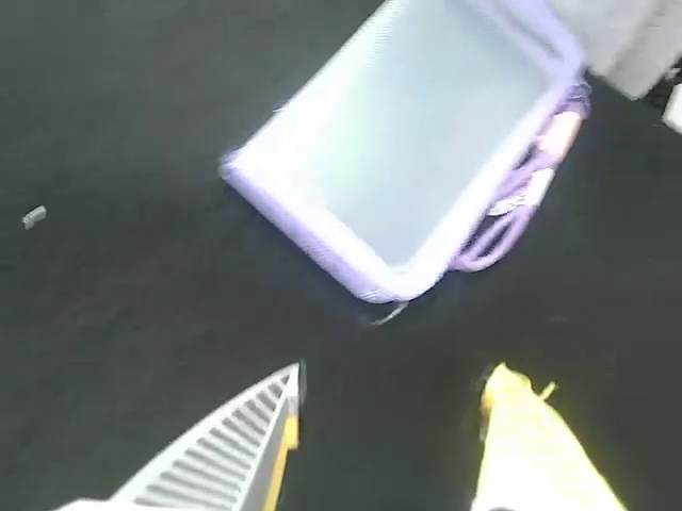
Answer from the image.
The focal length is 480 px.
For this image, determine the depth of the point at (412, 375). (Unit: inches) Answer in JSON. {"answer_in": 10.5}
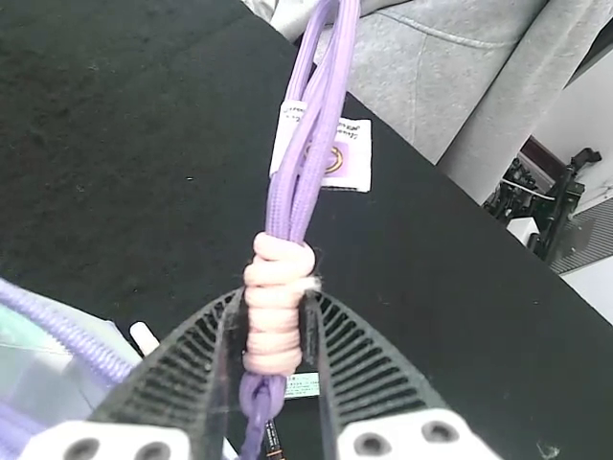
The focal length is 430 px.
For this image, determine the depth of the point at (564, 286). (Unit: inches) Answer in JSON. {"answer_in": 18.0}
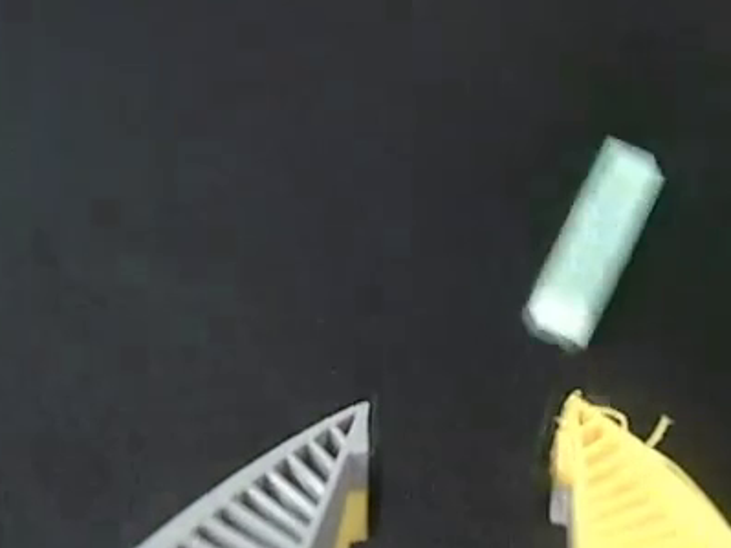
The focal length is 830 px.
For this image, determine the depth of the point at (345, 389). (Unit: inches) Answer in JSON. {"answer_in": 9.6}
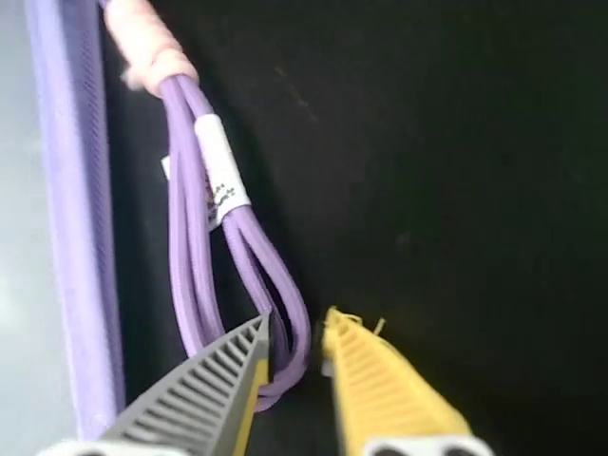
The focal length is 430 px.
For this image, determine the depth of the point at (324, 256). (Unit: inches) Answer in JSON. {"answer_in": 5.2}
